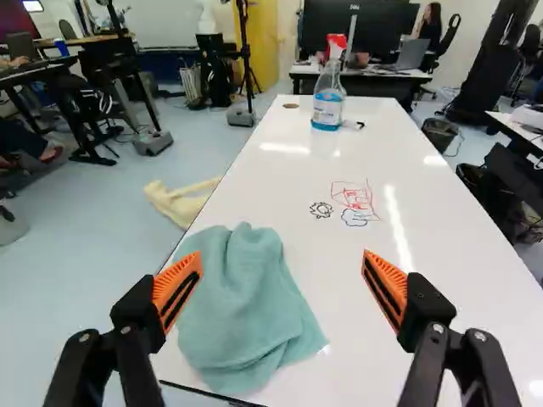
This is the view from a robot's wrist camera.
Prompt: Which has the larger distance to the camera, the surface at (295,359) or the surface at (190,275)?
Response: The surface at (295,359).

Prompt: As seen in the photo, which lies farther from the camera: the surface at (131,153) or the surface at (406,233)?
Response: The surface at (131,153).

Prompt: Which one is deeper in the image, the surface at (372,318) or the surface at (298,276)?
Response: The surface at (298,276).

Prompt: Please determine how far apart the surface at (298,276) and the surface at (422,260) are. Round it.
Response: Roughly 8 inches.

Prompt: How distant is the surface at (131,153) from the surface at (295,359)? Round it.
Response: Roughly 108 inches.

